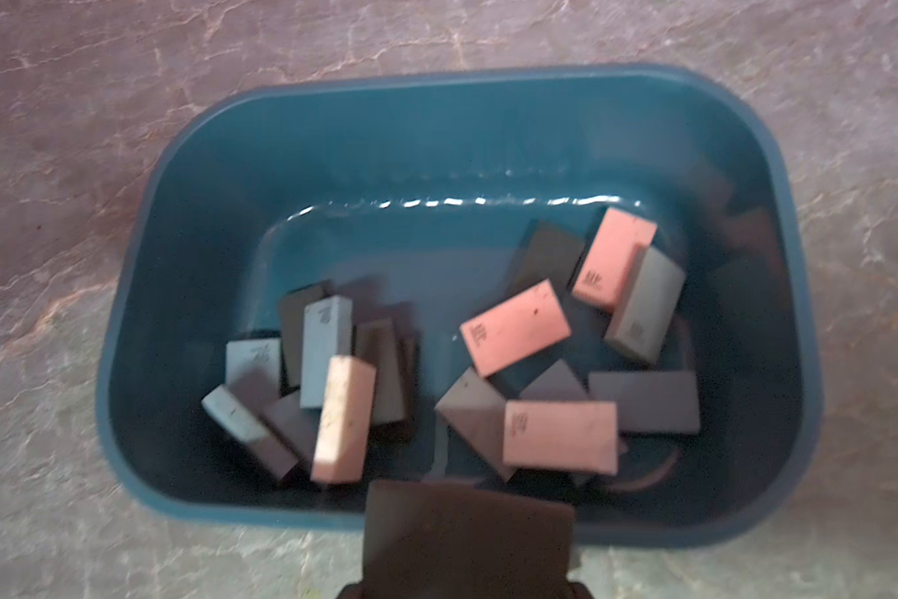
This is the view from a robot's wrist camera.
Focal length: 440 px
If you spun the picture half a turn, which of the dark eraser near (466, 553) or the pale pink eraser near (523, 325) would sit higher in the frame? The dark eraser.
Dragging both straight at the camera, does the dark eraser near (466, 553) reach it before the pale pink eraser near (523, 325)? Yes.
